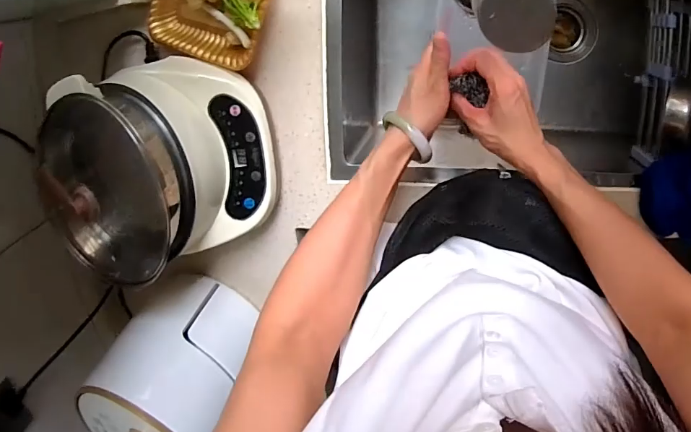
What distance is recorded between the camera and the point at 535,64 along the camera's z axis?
452 mm

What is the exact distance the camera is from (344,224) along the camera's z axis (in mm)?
417

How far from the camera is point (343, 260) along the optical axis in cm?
41.3

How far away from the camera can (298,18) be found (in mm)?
508

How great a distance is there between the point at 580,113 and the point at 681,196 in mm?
252

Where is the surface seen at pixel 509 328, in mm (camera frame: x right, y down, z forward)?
(114, 83, 297)

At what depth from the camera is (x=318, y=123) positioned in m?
0.560

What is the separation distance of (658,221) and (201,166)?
1.935ft

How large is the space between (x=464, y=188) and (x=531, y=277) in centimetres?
11.1

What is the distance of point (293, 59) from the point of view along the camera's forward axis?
0.528 m

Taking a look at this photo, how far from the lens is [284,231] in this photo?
637mm

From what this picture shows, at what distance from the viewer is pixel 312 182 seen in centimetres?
59.4

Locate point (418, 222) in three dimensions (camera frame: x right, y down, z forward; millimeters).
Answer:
(76, 7, 457)

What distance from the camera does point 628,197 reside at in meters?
0.482

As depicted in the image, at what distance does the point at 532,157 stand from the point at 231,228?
39.1 centimetres

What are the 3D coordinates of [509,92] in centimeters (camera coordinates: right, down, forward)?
(15.8, -12.0, 40.1)
